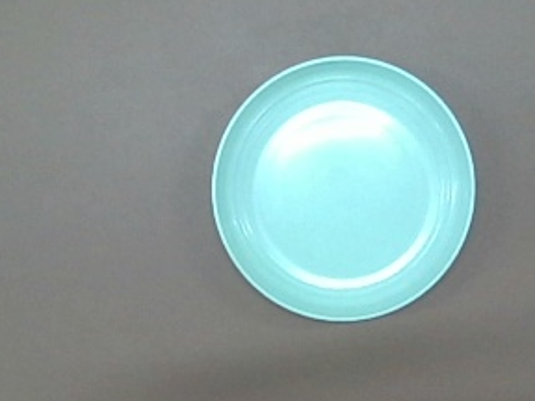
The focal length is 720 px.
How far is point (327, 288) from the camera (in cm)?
56.7
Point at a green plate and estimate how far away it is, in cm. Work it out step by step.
Pixel: (344, 168)
Endpoints: (343, 56), (343, 320)
Apparent size = 320 − 56 = 264 px
Physical size ≈ 19.8 cm
Distance = focal length × physical size / apparent size = 720 × 19.8 / 264 = 54.0 cm
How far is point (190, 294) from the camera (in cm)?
57.9
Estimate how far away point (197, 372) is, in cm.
58.8
